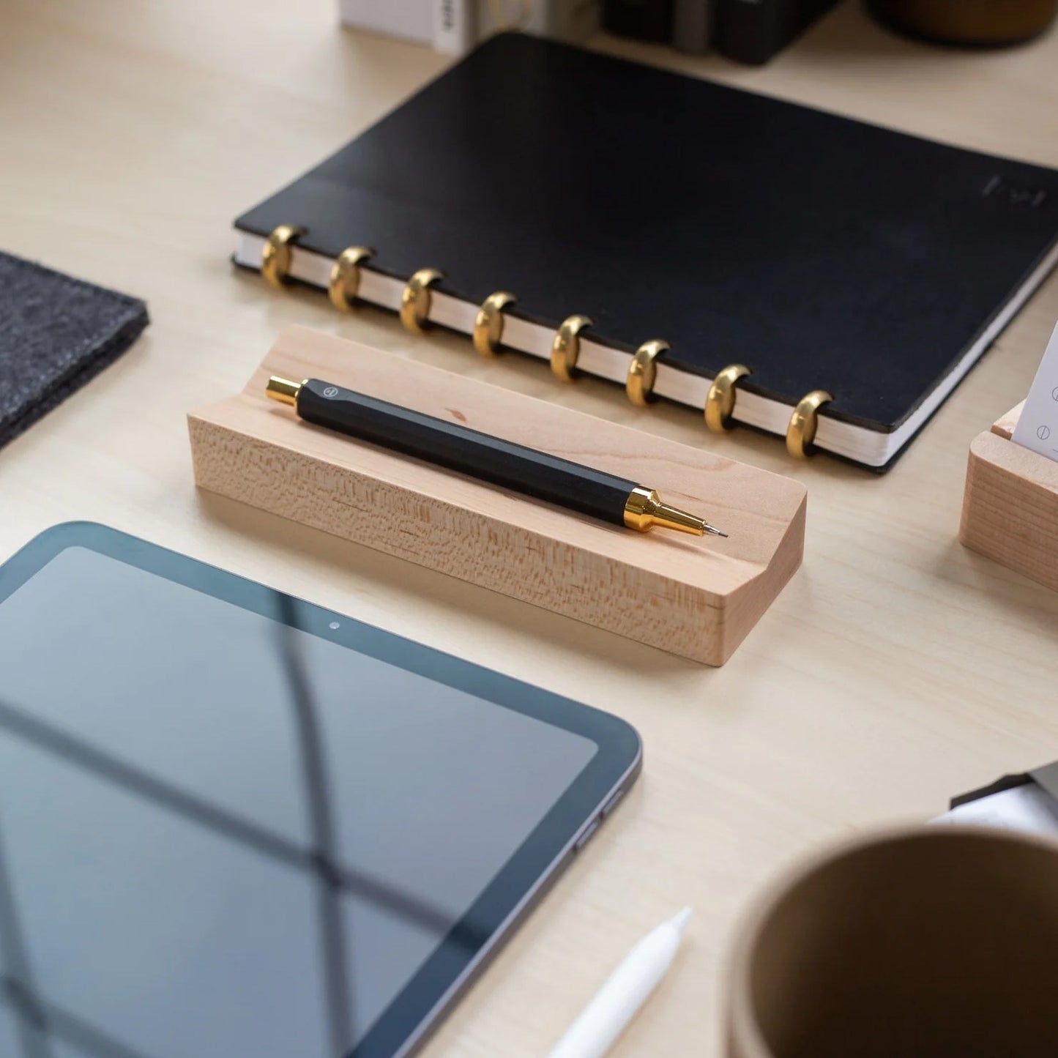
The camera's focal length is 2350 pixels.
(1) what is distance of the black pen at column 485, row 458 to the camera
Round it.
Solution: The camera is 64 cm from the black pen at column 485, row 458.
(2) Give me the depth of the maple wood block at column 506, row 522. Round it.
Solution: I'd say 63 cm.
(3) Which has the larger depth value, the spot at pixel column 377, row 25 or the gold pen cap end at column 662, row 515?
Solution: The spot at pixel column 377, row 25 is the farther one.
(4) In the actual world, the maple wood block at column 506, row 522 is how far from the gold pen cap end at column 662, row 515? Round it.
Solution: It comes to 4 cm.
(5) Say how far the spot at pixel column 295, row 348 is from the gold disc binding ring at column 567, row 347. Round it.
Solution: Roughly 8 cm in a straight line.
(6) For this image, determine the depth of the gold disc binding ring at column 567, row 347. Round it.
Solution: Depth: 71 cm.
(7) How far is the spot at pixel column 295, row 348 from me, looking through this camera? Round it.
Solution: Close to 69 cm.
(8) How far back from the lens is the spot at pixel column 28, row 769? Round it.
Solution: Somewhere near 59 cm.
